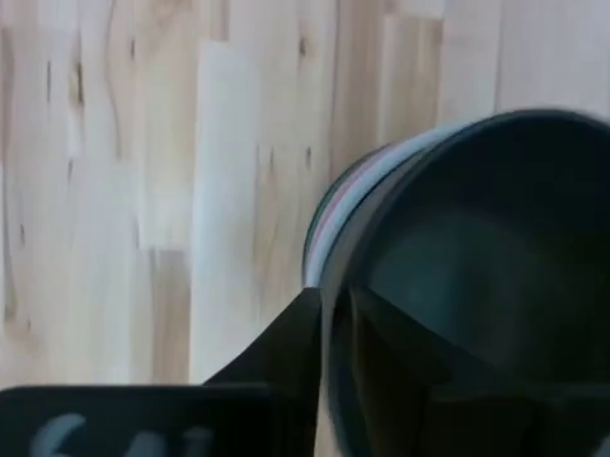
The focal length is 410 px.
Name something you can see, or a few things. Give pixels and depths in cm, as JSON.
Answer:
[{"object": "top black bowl", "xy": [519, 254], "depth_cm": 18.5}]

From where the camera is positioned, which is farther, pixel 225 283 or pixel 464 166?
pixel 225 283

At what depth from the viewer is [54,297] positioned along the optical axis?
28.8cm

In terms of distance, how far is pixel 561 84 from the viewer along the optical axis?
31.7cm

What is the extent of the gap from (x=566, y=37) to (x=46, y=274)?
1.384 ft

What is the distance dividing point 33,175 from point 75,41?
3.84 inches

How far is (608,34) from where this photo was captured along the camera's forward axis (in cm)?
31.8

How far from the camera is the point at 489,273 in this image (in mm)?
186

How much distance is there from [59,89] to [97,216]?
9.1cm

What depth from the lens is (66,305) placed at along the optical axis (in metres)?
0.289

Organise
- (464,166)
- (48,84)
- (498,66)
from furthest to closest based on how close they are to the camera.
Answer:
(498,66), (48,84), (464,166)

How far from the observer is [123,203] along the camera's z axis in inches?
11.37

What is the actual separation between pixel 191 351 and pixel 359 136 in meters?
0.201

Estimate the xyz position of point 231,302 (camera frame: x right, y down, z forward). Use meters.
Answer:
(-0.054, 0.055, 0.302)

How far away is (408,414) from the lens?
6.4 cm

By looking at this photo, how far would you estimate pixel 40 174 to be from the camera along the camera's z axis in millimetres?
281

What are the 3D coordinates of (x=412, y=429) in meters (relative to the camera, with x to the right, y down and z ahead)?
(0.016, 0.031, 0.063)

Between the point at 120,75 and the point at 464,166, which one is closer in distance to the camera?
the point at 464,166
